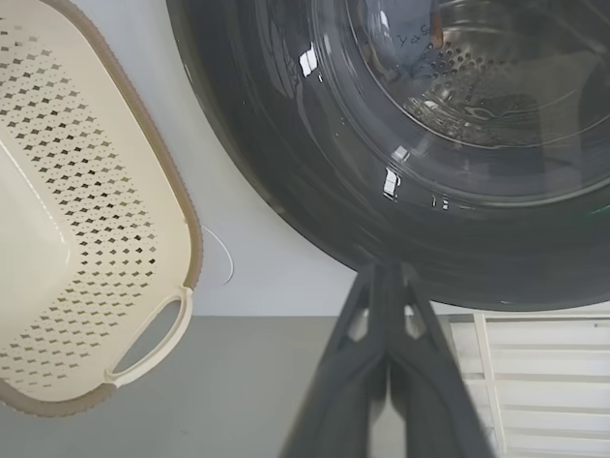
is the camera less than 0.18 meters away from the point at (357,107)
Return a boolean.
false
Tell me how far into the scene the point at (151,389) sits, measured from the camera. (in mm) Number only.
601
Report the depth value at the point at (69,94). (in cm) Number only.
43.9
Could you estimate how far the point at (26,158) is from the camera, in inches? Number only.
19.2
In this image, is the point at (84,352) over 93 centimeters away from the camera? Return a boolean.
false
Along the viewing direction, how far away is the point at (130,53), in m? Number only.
0.420
